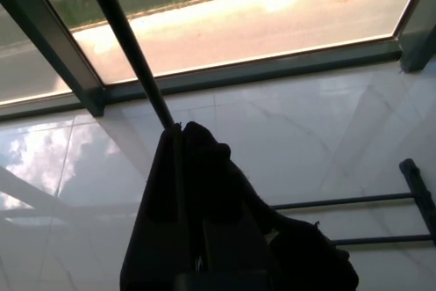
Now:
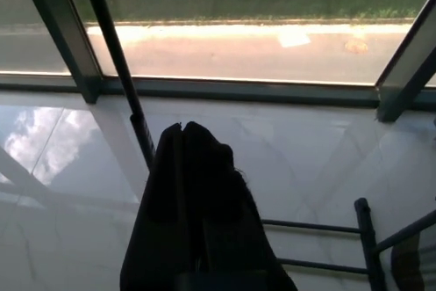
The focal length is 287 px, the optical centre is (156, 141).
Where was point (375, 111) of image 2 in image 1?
[399, 62]
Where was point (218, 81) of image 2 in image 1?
[225, 65]
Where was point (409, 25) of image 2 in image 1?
out of view
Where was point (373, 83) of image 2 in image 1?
[391, 34]
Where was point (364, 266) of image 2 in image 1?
[427, 232]
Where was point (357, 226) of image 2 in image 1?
[408, 190]
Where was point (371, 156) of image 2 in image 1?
[405, 112]
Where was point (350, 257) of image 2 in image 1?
[409, 224]
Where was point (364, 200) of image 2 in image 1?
[410, 160]
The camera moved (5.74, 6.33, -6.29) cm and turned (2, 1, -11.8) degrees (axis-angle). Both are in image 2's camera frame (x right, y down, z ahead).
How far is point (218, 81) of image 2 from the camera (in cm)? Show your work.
Match in image 1: (225, 65)
Lens distortion: small
With the camera's turn undone = (225, 65) rotated by (-2, -1, 11.8) degrees = (232, 91)
Disparity in x = 232 - 218 = 14 px
Pixels from centre = 232 - 156 = 76 px
Depth = (focal length * move right - pixels from centre * move ahead) / disparity = (287 * 5.74 - 76 * (-6.29)) / 14 = (1647.38 - (-478.04)) / 14 = 2125.42 / 14 = 151.8 cm
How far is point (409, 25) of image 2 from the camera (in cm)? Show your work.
Match in image 1: out of view, so can't triangulate
Depth by eye ~ 112.3 cm
